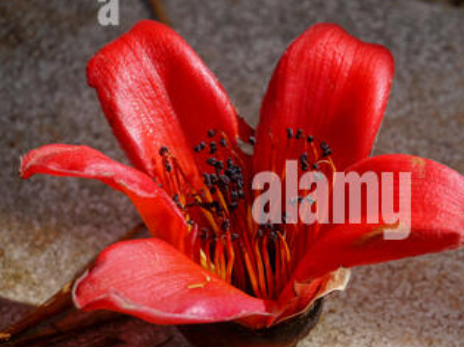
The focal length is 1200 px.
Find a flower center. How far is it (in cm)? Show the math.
Location: (234, 215)
Edges: (214, 130), (273, 297)
Size in the image = sqrt((273 - 214)**2 + (297 - 130)**2) = 177 px
Physical size ~ 4.2 cm
Distance from the camera = focal length * physical size / size in the image = 1200 * 4.2 / 177 = 28.5 cm
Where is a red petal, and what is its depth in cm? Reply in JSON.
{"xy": [430, 218], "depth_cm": 25.0}
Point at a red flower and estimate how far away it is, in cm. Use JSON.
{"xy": [220, 180], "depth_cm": 27.9}
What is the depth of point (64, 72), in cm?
36.6
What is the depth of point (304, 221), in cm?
28.1
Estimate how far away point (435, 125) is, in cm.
36.1
